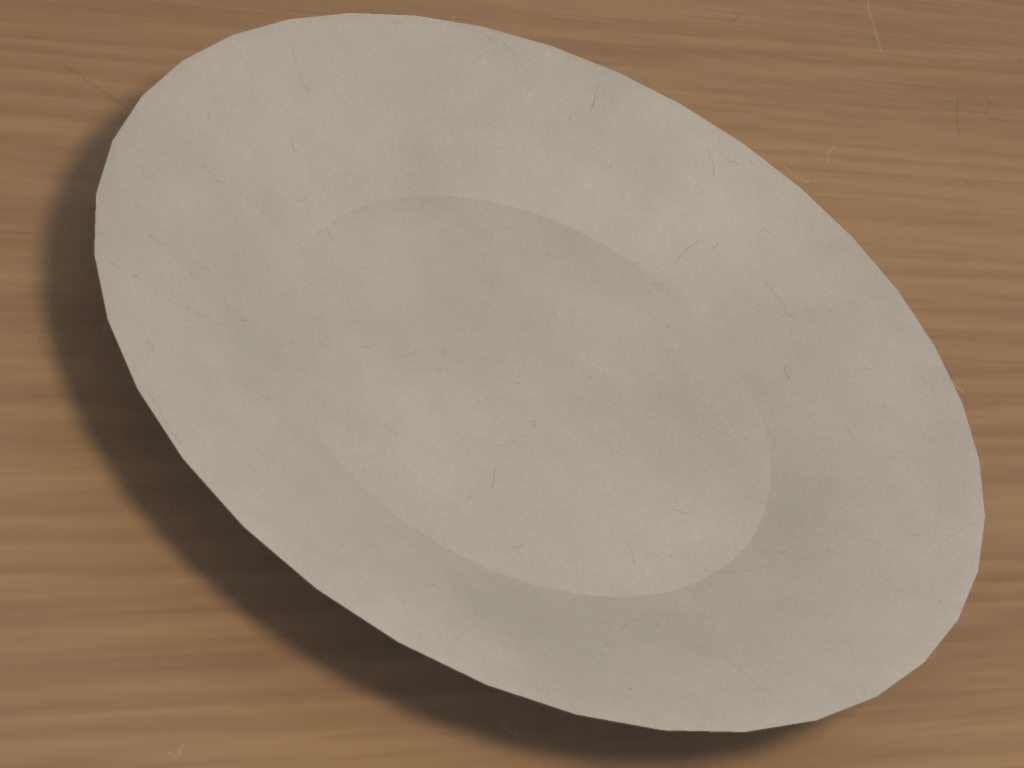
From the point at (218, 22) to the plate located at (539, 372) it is four inches.
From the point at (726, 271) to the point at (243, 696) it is seven inches.
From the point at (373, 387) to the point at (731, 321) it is four inches.
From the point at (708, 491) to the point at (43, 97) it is six inches.
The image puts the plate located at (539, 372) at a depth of nineteen inches.
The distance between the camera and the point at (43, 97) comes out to nineteen inches.
